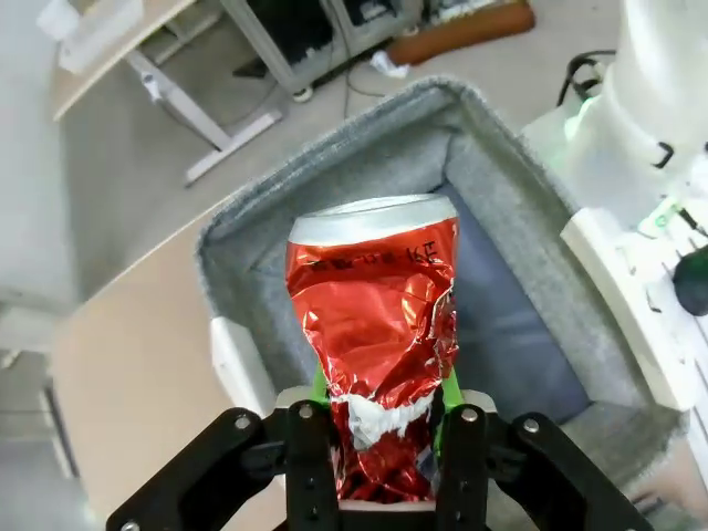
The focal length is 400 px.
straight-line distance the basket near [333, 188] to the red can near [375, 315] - 21.0 cm
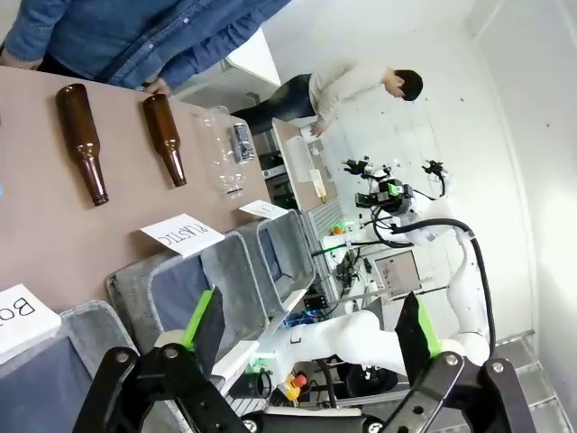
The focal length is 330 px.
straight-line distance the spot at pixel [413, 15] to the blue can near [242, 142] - 321.7 cm
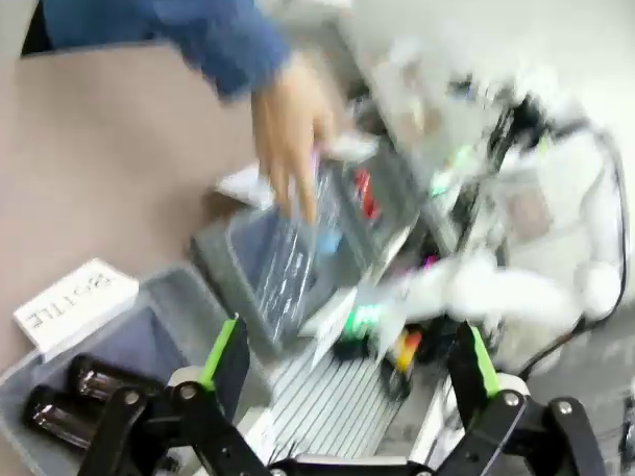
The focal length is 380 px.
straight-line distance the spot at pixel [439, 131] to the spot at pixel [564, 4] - 184.2 cm
